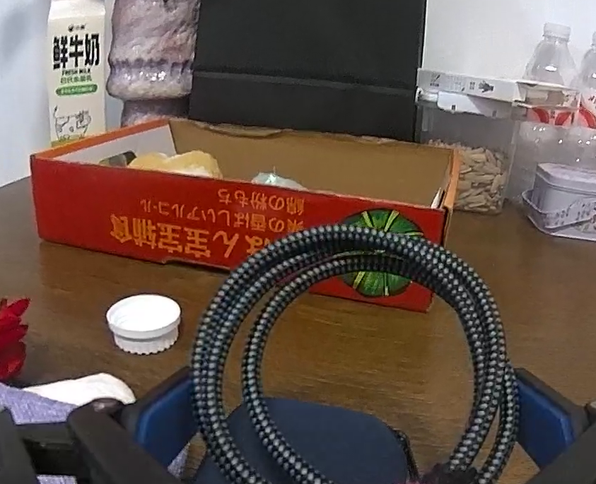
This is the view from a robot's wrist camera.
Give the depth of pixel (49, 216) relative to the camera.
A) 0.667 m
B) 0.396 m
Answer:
B
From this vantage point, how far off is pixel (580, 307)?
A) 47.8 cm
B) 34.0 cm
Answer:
B
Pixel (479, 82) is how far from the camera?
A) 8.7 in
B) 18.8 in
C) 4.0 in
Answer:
B
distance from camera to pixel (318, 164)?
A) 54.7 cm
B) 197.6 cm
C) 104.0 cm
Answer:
A
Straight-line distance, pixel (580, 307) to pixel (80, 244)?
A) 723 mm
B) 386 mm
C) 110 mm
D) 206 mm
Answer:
B
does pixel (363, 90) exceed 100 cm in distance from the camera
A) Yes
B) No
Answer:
B
